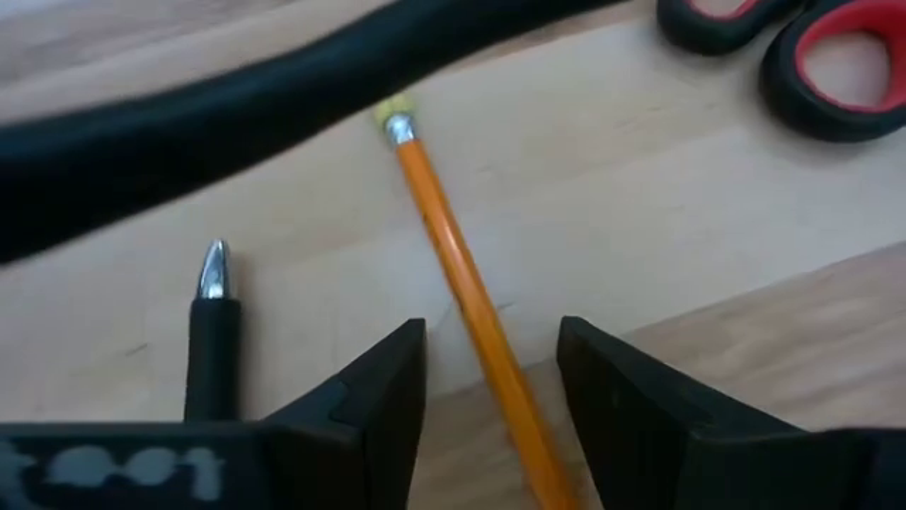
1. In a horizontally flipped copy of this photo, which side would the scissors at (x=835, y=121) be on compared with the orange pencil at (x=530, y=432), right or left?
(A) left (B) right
A
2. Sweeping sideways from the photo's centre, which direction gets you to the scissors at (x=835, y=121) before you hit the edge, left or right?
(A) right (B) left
A
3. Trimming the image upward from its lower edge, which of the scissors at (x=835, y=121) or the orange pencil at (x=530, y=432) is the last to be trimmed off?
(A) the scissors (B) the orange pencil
A
